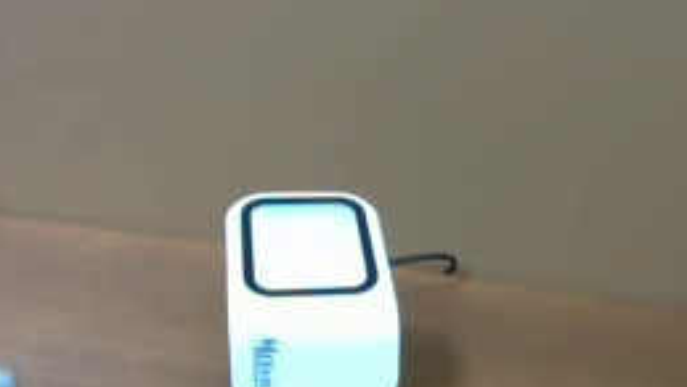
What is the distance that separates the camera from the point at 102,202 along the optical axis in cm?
71.5

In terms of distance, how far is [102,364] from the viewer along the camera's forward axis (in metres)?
0.508

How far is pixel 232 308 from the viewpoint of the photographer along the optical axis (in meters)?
0.449

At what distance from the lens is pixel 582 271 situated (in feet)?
2.004

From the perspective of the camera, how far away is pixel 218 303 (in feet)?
1.922

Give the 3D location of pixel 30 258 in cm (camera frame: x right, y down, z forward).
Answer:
(-22.7, 5.0, 65.6)

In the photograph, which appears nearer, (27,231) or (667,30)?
(667,30)

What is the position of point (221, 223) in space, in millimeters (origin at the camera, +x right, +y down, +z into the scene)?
(-93, 26, 687)

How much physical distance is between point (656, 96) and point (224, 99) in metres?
0.307

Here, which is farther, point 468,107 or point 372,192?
point 372,192

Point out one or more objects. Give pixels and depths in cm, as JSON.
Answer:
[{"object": "white scanner", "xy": [309, 303], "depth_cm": 44.9}]

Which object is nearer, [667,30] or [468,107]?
[667,30]

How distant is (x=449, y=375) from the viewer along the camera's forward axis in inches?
19.63

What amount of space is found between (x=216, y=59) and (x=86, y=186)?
16.0cm

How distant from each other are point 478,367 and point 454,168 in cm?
16.4

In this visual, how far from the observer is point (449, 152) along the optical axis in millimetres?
614

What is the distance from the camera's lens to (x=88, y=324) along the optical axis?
0.555 m

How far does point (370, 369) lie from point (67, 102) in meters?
0.370
